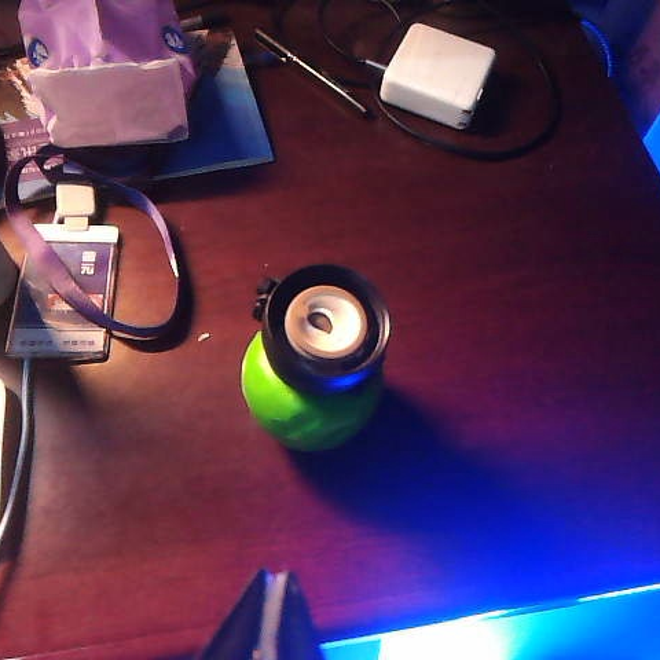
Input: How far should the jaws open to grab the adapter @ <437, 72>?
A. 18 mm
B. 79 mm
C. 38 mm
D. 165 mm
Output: B
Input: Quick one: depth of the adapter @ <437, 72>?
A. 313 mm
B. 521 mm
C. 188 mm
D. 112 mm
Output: B
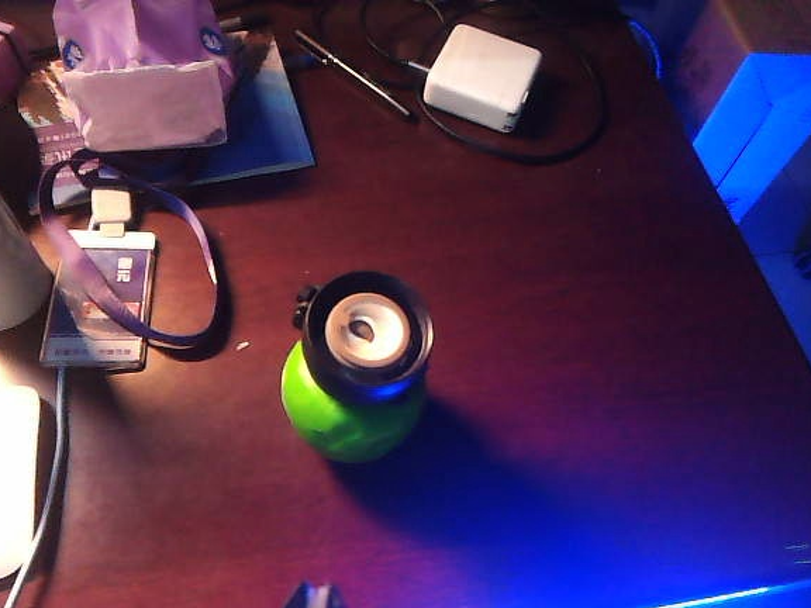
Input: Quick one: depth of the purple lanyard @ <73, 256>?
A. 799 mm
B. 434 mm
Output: B
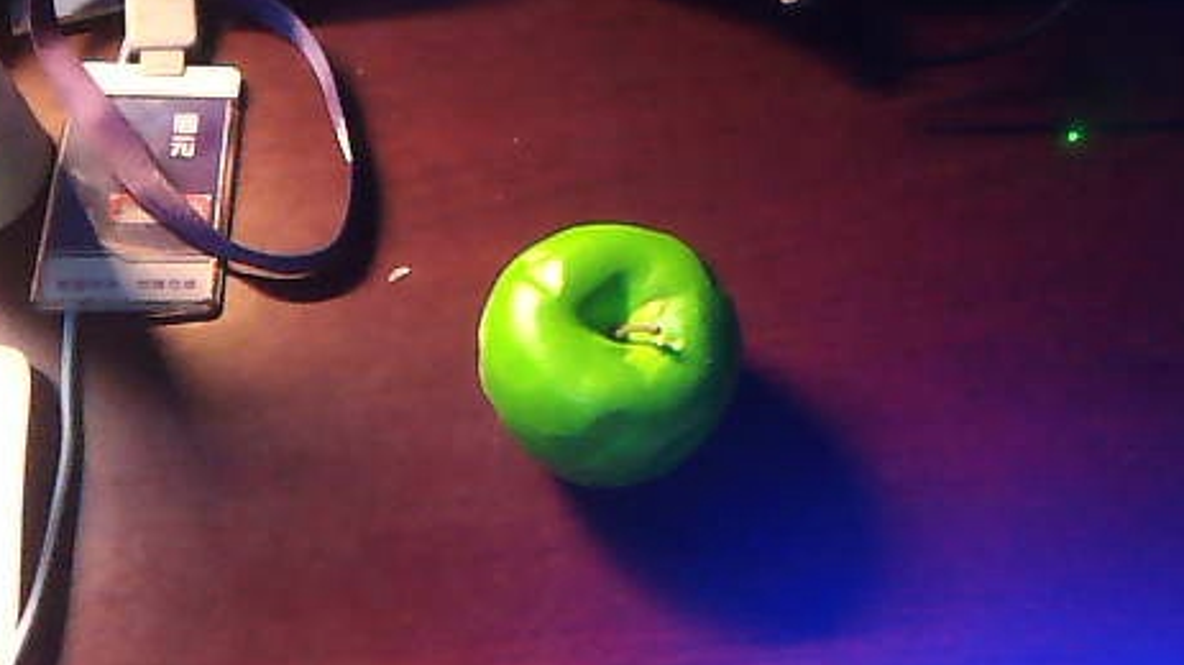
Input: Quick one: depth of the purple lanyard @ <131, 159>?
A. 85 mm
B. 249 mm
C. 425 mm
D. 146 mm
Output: C
